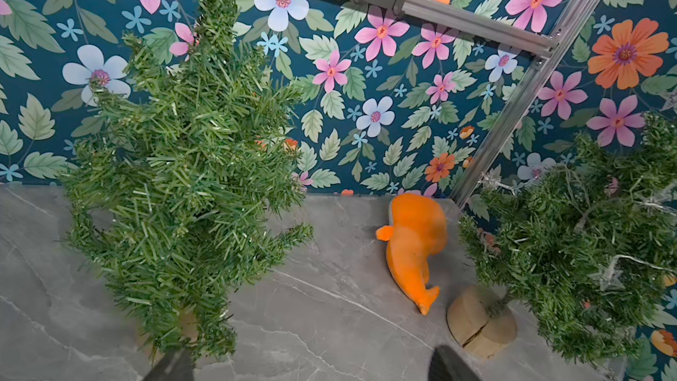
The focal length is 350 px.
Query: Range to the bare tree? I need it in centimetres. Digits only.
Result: 24.8
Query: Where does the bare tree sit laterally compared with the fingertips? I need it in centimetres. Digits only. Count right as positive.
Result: -9.3
